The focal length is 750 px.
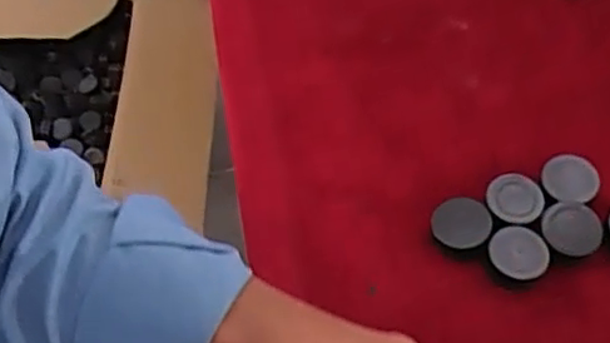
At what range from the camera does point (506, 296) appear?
409mm

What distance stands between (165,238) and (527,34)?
299 millimetres

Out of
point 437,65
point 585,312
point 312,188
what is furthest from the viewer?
point 437,65

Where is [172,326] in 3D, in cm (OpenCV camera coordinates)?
(-5.9, 6.9, 33.5)

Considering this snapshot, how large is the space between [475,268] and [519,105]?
118mm

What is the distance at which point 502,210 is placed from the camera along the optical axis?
0.42 metres

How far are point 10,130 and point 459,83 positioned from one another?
274mm

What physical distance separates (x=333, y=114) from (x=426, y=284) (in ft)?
0.42

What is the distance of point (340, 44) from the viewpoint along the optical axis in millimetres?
512

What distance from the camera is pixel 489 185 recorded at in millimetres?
429

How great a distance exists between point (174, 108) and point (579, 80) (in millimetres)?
924

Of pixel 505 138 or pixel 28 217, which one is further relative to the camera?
pixel 505 138

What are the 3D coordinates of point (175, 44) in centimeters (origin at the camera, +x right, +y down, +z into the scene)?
(-22.0, -21.7, 129.8)

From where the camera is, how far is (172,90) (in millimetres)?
1314

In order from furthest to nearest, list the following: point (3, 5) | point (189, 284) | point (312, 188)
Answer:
point (3, 5) → point (312, 188) → point (189, 284)

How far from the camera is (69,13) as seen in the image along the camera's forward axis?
1382 mm

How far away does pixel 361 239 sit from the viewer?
0.43 metres

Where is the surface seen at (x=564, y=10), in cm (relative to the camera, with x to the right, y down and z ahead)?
(18.1, -11.2, 52.7)

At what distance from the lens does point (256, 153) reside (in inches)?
18.74

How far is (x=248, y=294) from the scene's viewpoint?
0.34 metres

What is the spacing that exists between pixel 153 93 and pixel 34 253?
101.6 centimetres

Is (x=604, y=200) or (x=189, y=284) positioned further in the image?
(x=604, y=200)

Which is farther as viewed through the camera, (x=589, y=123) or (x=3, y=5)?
(x=3, y=5)
